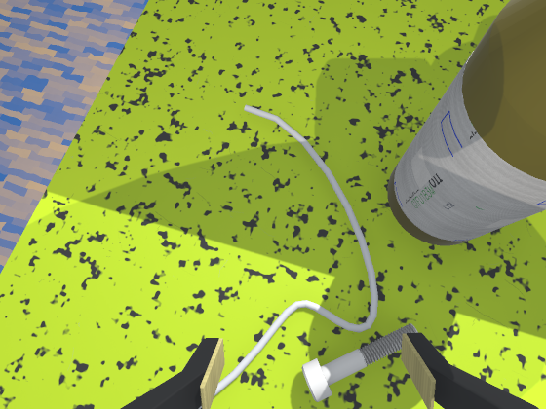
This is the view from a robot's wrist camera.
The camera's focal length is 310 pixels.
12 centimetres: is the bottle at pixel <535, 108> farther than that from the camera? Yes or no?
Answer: No.
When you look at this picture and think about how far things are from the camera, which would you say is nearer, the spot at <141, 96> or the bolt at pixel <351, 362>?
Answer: The bolt at pixel <351, 362>.
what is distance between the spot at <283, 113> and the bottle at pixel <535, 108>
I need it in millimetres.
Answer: 159 millimetres.
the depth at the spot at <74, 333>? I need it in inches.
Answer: 7.3 inches.
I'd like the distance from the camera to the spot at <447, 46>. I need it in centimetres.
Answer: 23.0 centimetres.
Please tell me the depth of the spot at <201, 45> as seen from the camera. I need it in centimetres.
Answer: 24.7 centimetres.
